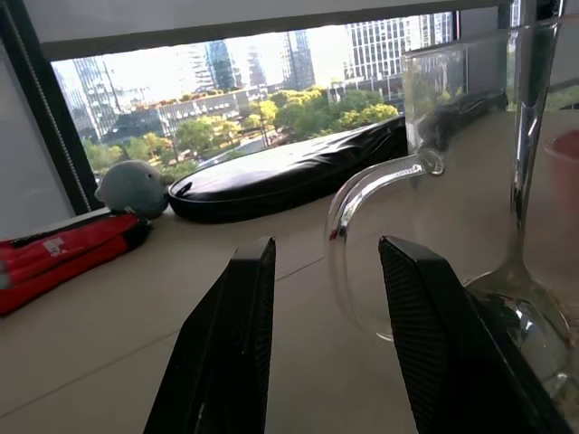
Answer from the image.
distance from the spot at (57, 390) to the spot at (443, 279)? (Unit: inches) 8.8 inches
What is the distance between the spot at (397, 276) and the spot at (61, 241), measured point to point? (Unit: inches) 14.2 inches
Range to the spot at (57, 303)? (Unit: inches) 12.0 inches
Is the spot at (289, 193) out past 40 inches from the camera? Return a boolean. False
Which is at a greater distance from the camera, the spot at (397, 276) or the spot at (61, 241)? The spot at (61, 241)
